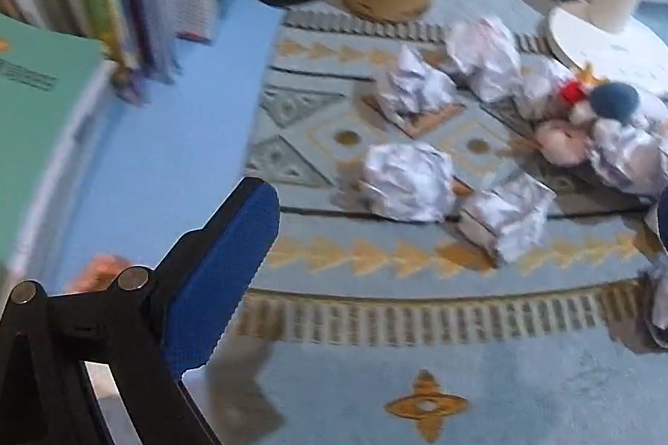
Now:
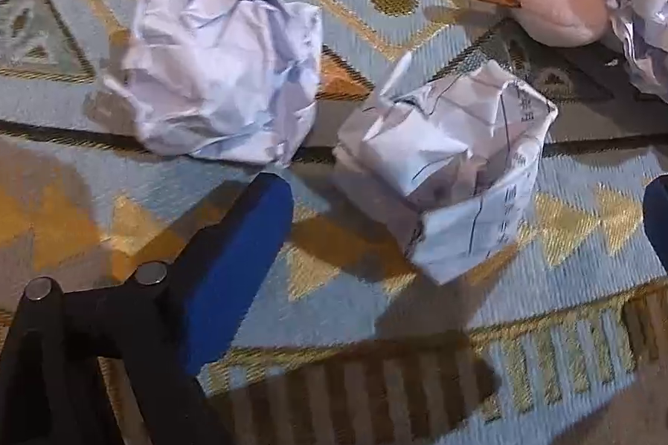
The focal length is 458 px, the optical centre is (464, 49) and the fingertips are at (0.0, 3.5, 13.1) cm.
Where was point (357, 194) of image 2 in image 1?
[470, 233]
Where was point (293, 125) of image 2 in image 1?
[443, 204]
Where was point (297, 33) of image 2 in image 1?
[445, 166]
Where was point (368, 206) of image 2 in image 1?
[474, 237]
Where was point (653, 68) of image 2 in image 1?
[607, 173]
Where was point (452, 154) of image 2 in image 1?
[510, 211]
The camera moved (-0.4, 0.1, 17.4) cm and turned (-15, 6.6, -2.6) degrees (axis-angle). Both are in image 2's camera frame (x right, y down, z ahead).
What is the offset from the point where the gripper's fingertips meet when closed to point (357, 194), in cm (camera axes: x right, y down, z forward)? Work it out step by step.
Match in image 1: (470, 233)
Lens distortion: too large to triangulate
Estimated depth ~ 11.5 cm
Right of the camera ~ -2.9 cm
Down from the camera ~ 3.8 cm
Offset = (right, down, depth) - fingertips = (-2.9, 3.8, 11.5) - (0.0, 3.5, 13.1) = (-2.9, 0.3, -1.6) cm
If I closed now, would that point be between the fingertips? maybe
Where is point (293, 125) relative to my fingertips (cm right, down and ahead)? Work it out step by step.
Match in image 1: (443, 204)
Lens distortion: small
Corrected for the turn = (443, 204) rotated by (15, -6.6, 2.6) degrees = (388, 77)
Disparity in x = 388 - 293 = 95 px
Pixels from centre = 388 - 464 = -76 px
Depth = (focal length * move right - pixels from centre * move ahead) / disparity = (458 * (-0.4) - (-76) * 17.4) / 95 = (-183.2 - (-1322.4)) / 95 = 1139.2 / 95 = 12.0 cm
Right of the camera ~ -4.8 cm
Down from the camera ~ 2.1 cm
Offset = (right, down, depth) - fingertips = (-4.8, 2.1, 12.0) - (0.0, 3.5, 13.1) = (-4.8, -1.4, -1.1) cm
If I closed now, would that point be between the fingertips? maybe
